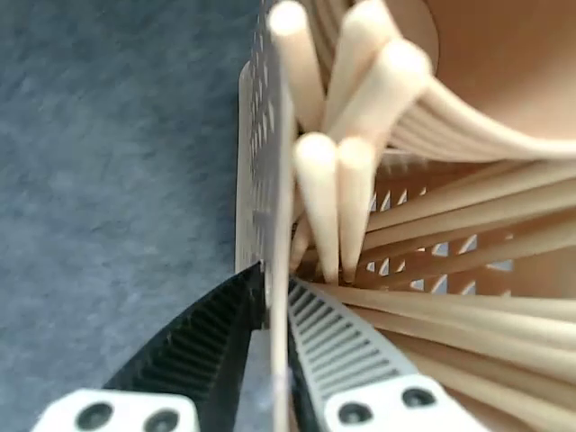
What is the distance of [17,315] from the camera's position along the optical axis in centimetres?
24.9

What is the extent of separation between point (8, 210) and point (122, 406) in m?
0.229

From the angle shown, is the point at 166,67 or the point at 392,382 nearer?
the point at 392,382

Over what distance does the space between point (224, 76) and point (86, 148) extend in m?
0.096

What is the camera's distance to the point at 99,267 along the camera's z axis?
252 mm

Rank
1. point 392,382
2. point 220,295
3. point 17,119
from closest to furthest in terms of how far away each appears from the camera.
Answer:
point 392,382 < point 220,295 < point 17,119

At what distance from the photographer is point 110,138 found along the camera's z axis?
9.96 inches

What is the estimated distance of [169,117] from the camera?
0.255 meters

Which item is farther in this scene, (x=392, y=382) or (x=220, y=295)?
(x=220, y=295)

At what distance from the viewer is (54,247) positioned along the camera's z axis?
0.251m

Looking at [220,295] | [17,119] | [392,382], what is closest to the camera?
[392,382]

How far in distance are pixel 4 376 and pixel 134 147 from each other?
0.531 feet

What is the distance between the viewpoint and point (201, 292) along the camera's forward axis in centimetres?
25.6

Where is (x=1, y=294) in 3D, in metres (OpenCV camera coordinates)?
(-0.175, 0.049, 0.248)

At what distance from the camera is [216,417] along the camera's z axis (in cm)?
8.6

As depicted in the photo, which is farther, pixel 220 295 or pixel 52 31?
pixel 52 31

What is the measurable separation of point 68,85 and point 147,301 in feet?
0.467

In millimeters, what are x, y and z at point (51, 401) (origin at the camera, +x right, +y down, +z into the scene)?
(-147, 116, 252)

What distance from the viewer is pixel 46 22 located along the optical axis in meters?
0.251

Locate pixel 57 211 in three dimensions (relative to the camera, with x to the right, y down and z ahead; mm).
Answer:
(-142, -2, 251)

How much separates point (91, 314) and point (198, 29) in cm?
19.0

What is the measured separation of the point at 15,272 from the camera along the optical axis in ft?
0.817

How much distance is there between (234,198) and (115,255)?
8.1 centimetres
